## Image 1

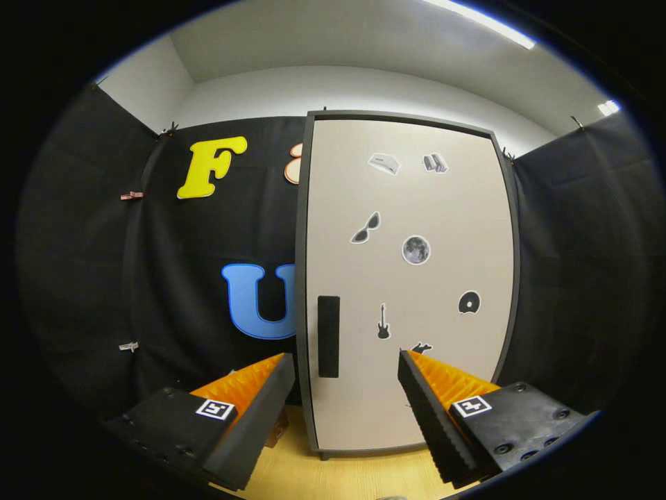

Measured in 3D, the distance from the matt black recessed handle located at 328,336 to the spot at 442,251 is 0.215 m.
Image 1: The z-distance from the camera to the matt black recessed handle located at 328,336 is 0.302 m.
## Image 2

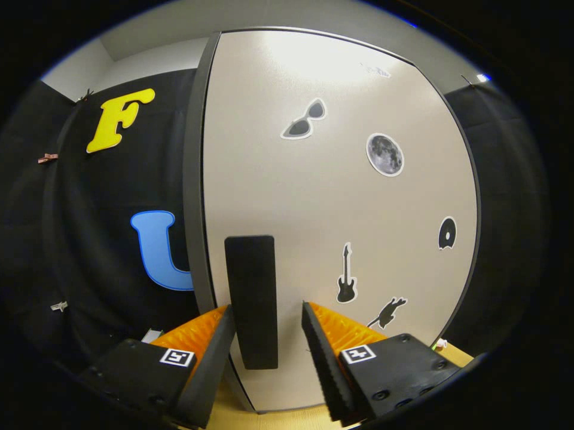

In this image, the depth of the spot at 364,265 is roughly 0.159 m.
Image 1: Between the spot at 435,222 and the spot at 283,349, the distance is 0.705 m.
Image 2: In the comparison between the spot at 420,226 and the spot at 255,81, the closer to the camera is the spot at 255,81.
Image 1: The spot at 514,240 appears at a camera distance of 0.288 m.
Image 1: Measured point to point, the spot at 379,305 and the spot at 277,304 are 0.536 m apart.
